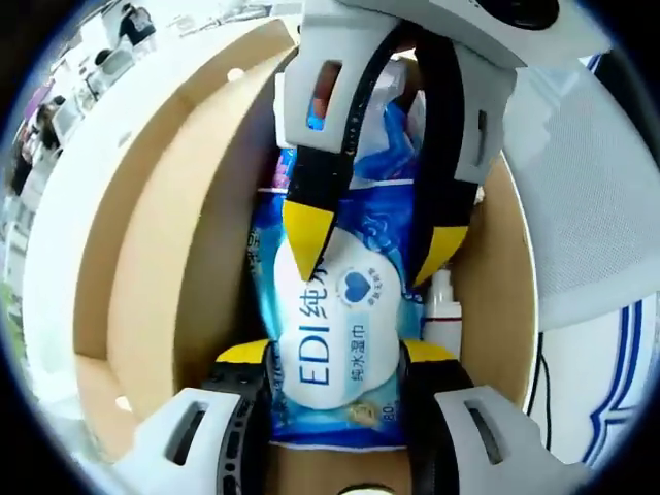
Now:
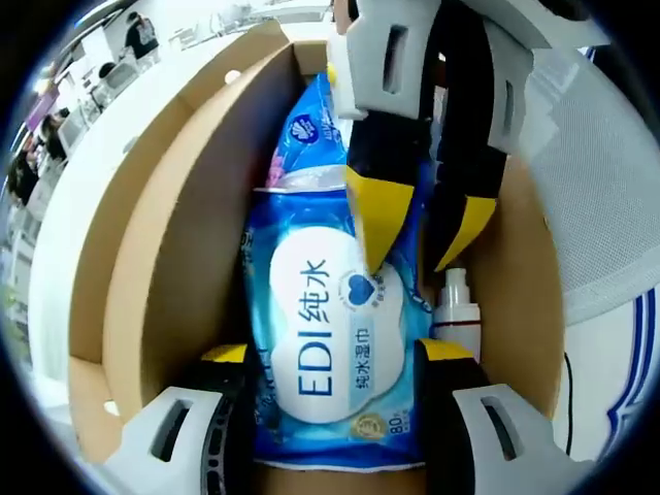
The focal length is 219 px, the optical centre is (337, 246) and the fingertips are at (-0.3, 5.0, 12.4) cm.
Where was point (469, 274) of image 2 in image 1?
[453, 275]
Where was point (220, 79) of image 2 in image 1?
[222, 77]
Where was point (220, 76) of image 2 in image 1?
[222, 74]
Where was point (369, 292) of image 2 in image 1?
[365, 290]
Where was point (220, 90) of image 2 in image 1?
[222, 87]
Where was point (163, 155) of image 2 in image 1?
[164, 151]
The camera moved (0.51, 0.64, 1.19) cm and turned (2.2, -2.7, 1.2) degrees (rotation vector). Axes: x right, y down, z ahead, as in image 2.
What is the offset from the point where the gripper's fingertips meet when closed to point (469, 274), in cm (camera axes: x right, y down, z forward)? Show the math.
Match in image 1: (453, 275)
Lens distortion: too large to triangulate
Estimated depth ≈ 13.0 cm
Right of the camera ≈ 9.1 cm
Down from the camera ≈ 2.0 cm
Offset = (right, down, depth) − fingertips = (9.1, 2.0, 13.0) − (-0.3, 5.0, 12.4) = (9.4, -3.0, 0.6) cm
Between the fingers? no
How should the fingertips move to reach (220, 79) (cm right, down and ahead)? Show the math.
Match in image 1: (222, 77)
Lens distortion: too large to triangulate
Estimated depth ≈ 15.6 cm
Right of the camera ≈ -12.5 cm
Down from the camera ≈ -17.7 cm
Offset = (right, down, depth) − fingertips = (-12.5, -17.7, 15.6) − (-0.3, 5.0, 12.4) = (-12.2, -22.7, 3.2) cm
Between the fingers? no
